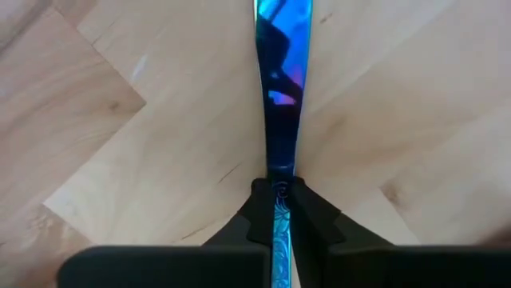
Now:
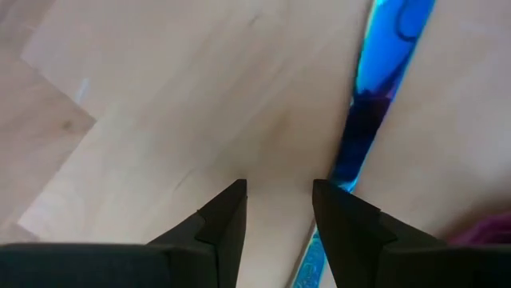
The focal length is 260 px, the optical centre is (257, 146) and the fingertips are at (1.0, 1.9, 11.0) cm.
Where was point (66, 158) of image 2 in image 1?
[107, 139]
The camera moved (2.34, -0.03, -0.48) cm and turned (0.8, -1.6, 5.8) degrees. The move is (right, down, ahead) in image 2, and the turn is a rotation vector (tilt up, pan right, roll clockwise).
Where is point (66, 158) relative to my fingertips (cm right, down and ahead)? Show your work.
In image 1: (107, 139)
Lens distortion: small
With the camera's turn undone = (107, 139) rotated by (-0.8, 1.6, -5.8) degrees = (117, 157)
Shift in x = 117 - 66 = 51 px
Pixels from centre = 117 - 257 = -140 px
Depth = (focal length * move right - pixels from centre * move ahead) / shift = (260 * 2.34 - (-140) * (-0.48)) / 51 = (608.4 - 67.2) / 51 = 541.2 / 51 = 10.6 cm
Right of the camera = (x - centre x) * depth / focal length = (66 - 257) * 10.6 / 260 = -7.8 cm
Down from the camera = (y - centre y) * depth / focal length = (158 - 146) * 10.6 / 260 = 0.5 cm
From the fingertips = (right, down, depth) - fingertips = (-7.8, 0.5, 10.6) - (1.0, 1.9, 11.0) = (-8.8, -1.4, -0.4) cm
Between the fingers? no
